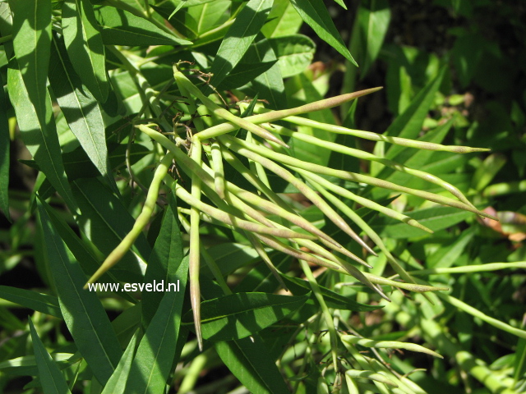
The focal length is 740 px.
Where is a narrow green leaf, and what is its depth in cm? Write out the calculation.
Pixel: (80, 306)
Endpoints: (37, 201), (109, 377)
Apparent size = √((109 − 37)² + (377 − 201)²) = 190 px
True size ≈ 7.9 cm
Depth = focal length × true size ÷ apparent size = 740 × 7.9 ÷ 190 = 30.8 cm
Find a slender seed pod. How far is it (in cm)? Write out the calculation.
Pixel: (353, 177)
Endpoints: (220, 138), (496, 219)
Apparent size = √((496 − 220)² + (219 − 138)²) = 288 px
True size ≈ 10.1 cm
Depth = focal length × true size ÷ apparent size = 740 × 10.1 ÷ 288 = 26.0 cm
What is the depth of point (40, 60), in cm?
27.6
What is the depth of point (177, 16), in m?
0.354
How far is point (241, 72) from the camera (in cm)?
33.6
